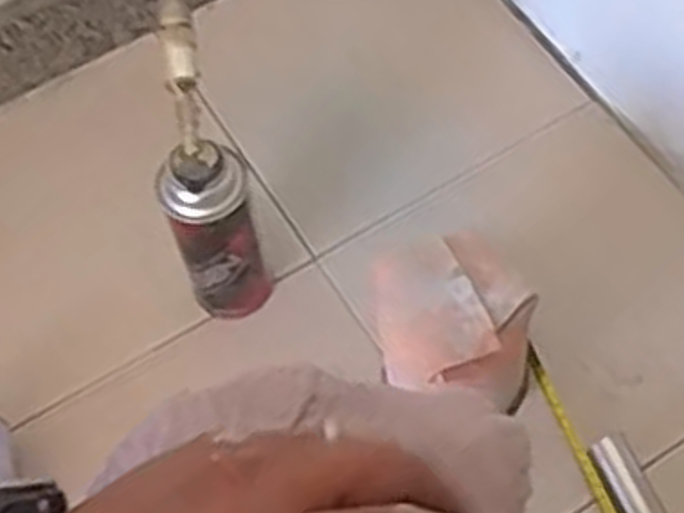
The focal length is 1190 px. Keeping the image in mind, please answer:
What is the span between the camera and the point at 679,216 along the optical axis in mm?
1006

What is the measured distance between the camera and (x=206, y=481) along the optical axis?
1.104 ft

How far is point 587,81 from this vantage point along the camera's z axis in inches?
42.13

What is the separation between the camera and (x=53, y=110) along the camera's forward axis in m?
1.140

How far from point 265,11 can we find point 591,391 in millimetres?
492

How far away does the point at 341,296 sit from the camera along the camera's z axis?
1.006 meters

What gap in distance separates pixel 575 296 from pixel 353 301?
18.5 centimetres

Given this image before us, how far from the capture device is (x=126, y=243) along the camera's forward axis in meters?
1.072

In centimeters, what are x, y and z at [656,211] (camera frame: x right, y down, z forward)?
(27.0, -3.9, 100.6)

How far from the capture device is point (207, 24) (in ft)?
3.781

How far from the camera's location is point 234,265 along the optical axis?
3.041 feet

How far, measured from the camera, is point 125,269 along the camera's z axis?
1058 millimetres

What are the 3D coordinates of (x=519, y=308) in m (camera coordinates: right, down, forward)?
(0.122, 0.036, 0.808)

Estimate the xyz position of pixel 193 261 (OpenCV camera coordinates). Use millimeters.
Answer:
(-113, 4, 926)
